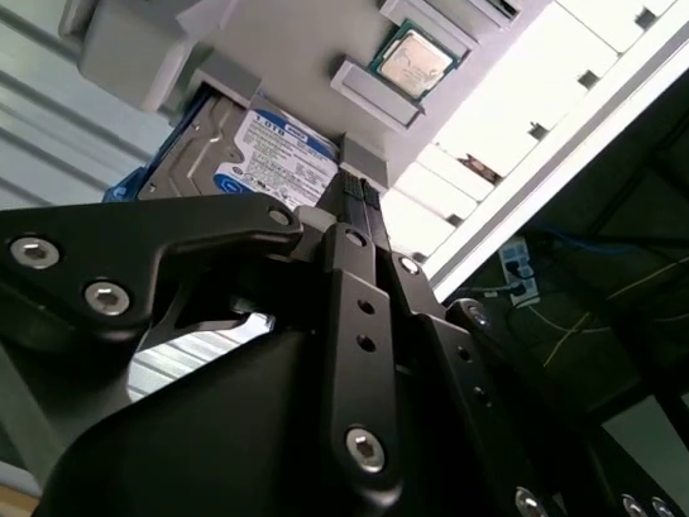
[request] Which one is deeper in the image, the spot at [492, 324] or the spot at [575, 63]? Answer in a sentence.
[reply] From the camera's viewpoint, the farther of the spot at [575, 63] and the spot at [492, 324] is the spot at [575, 63].
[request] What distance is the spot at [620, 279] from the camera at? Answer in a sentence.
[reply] The distance from the camera to the spot at [620, 279] is 137.0cm.
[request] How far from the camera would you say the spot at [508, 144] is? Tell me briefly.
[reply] The spot at [508, 144] sits 32.4cm from the camera.
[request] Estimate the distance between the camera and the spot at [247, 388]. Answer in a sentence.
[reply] The z-distance from the camera to the spot at [247, 388] is 7.4cm.
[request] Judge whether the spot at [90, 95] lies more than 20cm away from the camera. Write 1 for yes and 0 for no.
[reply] 1
